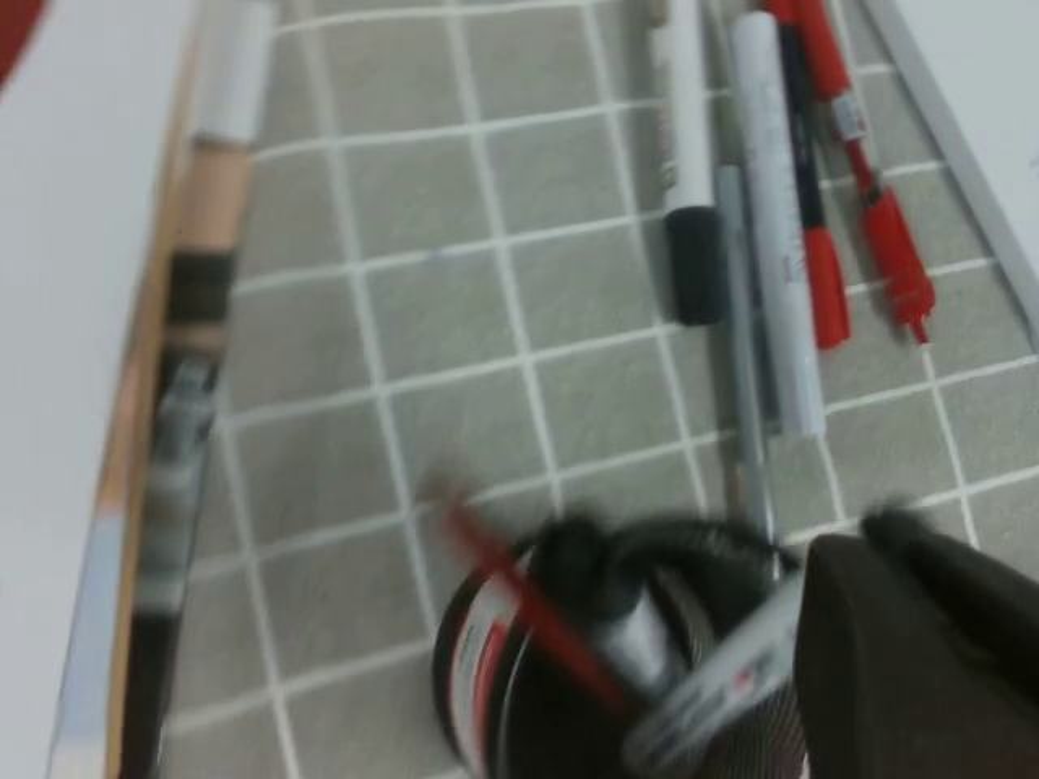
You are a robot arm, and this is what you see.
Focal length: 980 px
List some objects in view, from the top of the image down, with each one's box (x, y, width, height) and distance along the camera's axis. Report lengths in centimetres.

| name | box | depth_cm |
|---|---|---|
| red pen | [794, 0, 143, 344] | 34.1 |
| white board | [0, 0, 198, 779] | 27.9 |
| red pen | [763, 0, 88, 349] | 33.2 |
| white board | [865, 0, 174, 342] | 35.9 |
| white marker | [648, 0, 79, 326] | 33.0 |
| white marker | [732, 11, 93, 424] | 33.5 |
| gray pen | [716, 166, 58, 374] | 33.4 |

